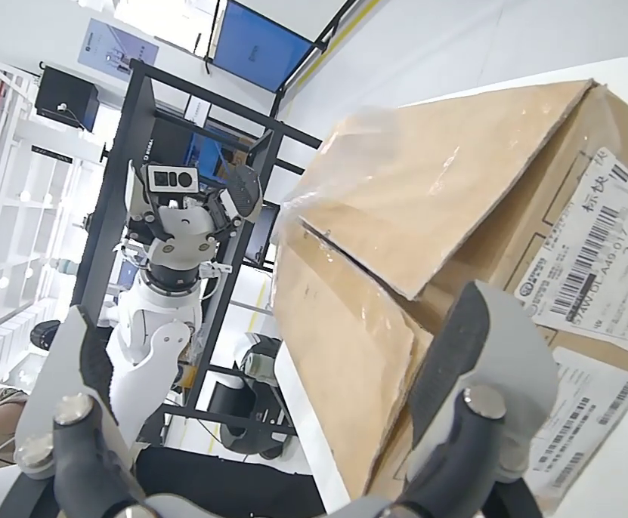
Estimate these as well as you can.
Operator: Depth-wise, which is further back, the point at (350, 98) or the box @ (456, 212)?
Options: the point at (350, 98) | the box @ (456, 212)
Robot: the point at (350, 98)
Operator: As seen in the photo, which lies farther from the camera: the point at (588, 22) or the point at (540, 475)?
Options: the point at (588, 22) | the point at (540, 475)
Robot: the point at (588, 22)
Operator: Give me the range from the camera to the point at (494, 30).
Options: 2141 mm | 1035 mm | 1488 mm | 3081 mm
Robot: 1488 mm
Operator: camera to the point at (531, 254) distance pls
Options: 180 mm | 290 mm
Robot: 180 mm
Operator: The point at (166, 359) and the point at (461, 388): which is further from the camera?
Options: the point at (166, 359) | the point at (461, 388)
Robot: the point at (166, 359)
